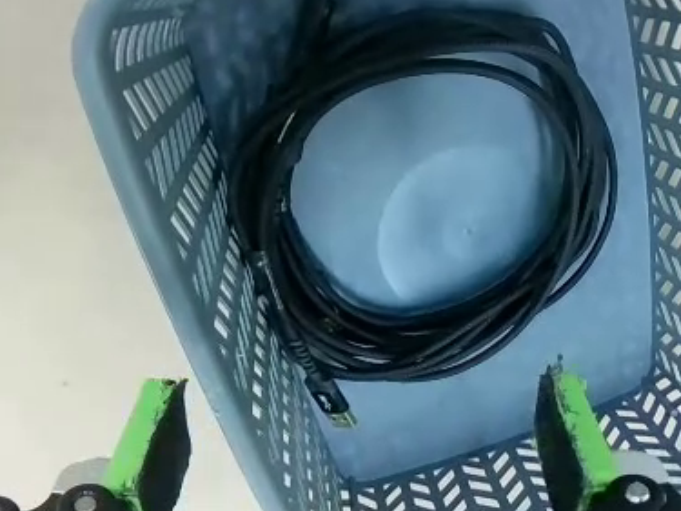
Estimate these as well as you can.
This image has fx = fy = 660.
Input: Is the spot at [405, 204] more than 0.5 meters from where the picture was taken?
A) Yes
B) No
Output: B)
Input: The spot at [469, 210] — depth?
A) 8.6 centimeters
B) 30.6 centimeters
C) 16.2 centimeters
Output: B)
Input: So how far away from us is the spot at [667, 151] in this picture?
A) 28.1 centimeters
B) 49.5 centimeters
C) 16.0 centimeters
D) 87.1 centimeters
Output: A)
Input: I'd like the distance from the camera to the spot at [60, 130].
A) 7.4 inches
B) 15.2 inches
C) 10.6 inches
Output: C)
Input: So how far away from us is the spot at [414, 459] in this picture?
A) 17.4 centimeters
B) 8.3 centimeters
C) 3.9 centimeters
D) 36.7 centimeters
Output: D)
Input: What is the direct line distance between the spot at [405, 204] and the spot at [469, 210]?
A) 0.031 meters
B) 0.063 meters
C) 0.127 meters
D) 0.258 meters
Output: A)
